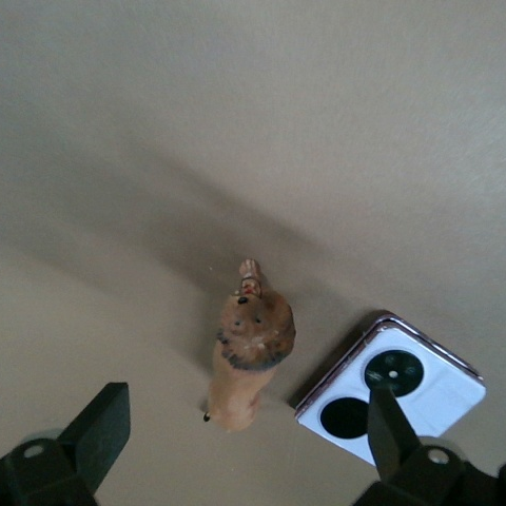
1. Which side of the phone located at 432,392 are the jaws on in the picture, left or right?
Left.
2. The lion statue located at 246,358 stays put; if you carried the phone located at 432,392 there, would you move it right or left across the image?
Left.
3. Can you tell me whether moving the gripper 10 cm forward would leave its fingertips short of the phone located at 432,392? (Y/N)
N.
